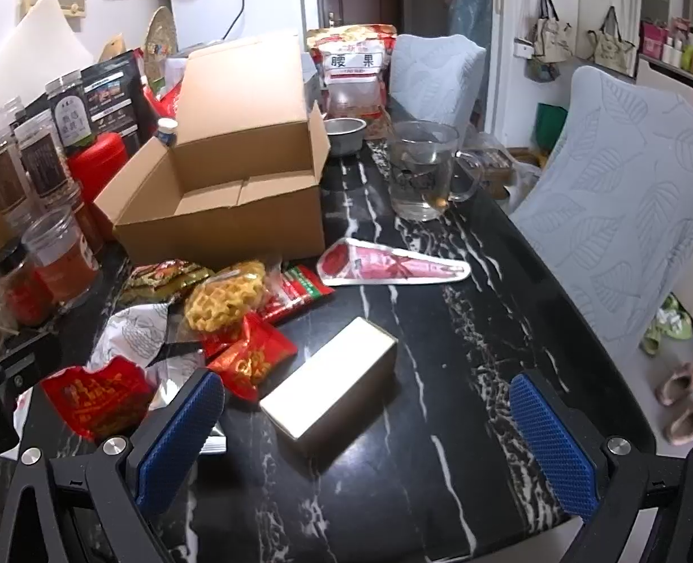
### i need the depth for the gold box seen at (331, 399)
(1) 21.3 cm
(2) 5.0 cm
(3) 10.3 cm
1

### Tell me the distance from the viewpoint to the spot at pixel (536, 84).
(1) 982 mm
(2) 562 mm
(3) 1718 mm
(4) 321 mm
3

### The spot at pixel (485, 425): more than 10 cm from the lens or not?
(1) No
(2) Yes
2

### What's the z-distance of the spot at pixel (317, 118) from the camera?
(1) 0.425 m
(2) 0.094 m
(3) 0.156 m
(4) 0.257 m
1

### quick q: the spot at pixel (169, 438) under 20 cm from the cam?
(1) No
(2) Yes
2

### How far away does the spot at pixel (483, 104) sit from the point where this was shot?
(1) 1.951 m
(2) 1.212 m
1

